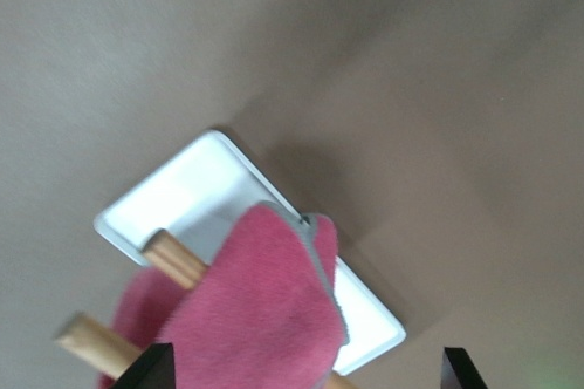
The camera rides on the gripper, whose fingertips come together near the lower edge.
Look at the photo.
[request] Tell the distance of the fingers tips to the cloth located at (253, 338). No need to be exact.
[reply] The fingertips are 6 centimeters from the cloth located at (253, 338).
